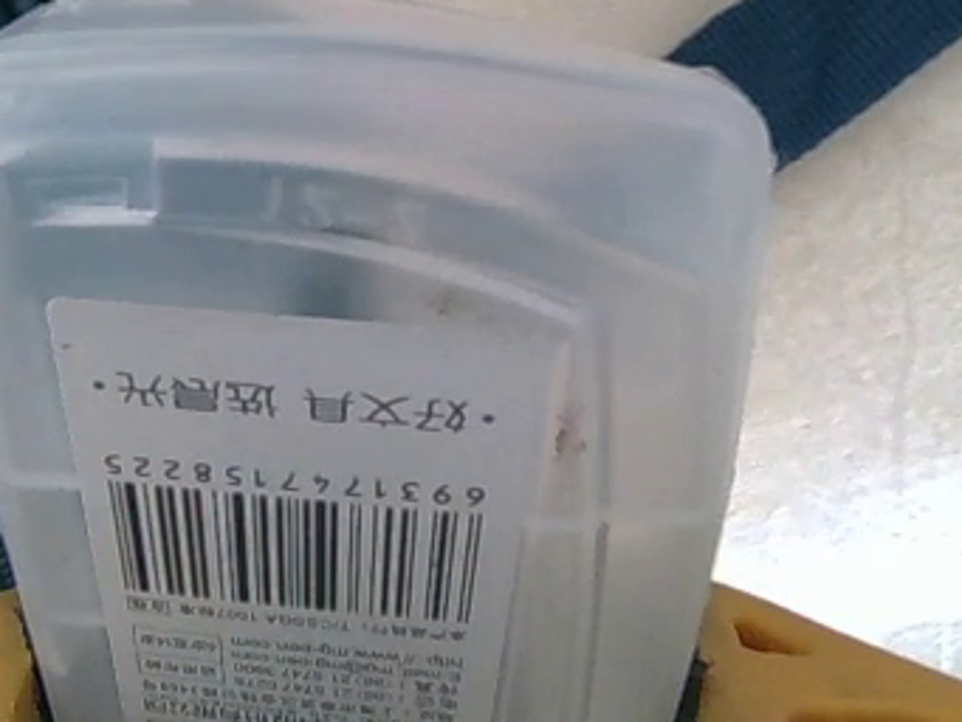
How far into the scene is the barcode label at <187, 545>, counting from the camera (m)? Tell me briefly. The barcode label at <187, 545> has a depth from the camera of 0.067 m.
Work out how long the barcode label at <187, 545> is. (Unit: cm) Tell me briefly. Measured along its longest side, the barcode label at <187, 545> is about 2.2 cm.
